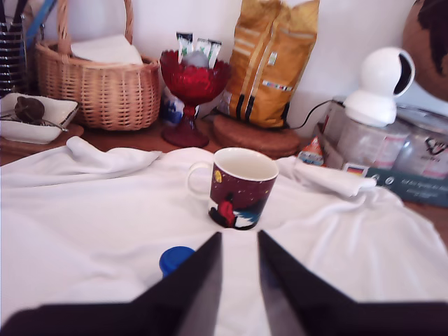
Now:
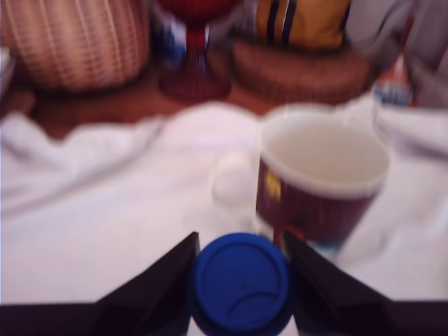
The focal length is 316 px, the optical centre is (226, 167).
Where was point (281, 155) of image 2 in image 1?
[226, 168]
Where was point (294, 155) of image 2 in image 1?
[233, 169]
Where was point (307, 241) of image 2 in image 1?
[233, 208]
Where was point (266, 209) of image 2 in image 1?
[214, 190]
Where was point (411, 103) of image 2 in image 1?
[322, 166]
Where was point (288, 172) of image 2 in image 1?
[224, 166]
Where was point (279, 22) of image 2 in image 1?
[243, 108]
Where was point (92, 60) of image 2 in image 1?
[124, 114]
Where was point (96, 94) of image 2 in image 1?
[120, 136]
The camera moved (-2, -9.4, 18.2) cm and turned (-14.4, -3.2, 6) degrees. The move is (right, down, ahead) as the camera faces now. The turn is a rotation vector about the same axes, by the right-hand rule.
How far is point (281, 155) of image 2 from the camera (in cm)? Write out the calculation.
Match in image 1: (226, 168)
Lens distortion: small
Corrected for the turn = (226, 168) rotated by (14.4, 3.2, -6) degrees = (240, 86)
Parallax in y = 86 - 155 = -69 px
Pixels from centre = 86 - 167 = -81 px
Depth = (focal length * move down - pixels from centre * move ahead) / parallax = (316 * (-9.4) - (-81) * 18.2) / (-69) = (-2970.4 - (-1474.2)) / (-69) = -1496.2 / (-69) = 21.7 cm
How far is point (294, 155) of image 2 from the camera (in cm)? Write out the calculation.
Match in image 1: (233, 169)
Lens distortion: small
Corrected for the turn = (233, 169) rotated by (14.4, 3.2, -6) degrees = (247, 86)
Parallax in y = 86 - 155 = -69 px
Pixels from centre = 86 - 167 = -81 px
Depth = (focal length * move down - pixels from centre * move ahead) / parallax = (316 * (-9.4) - (-81) * 18.2) / (-69) = (-2970.4 - (-1474.2)) / (-69) = -1496.2 / (-69) = 21.7 cm
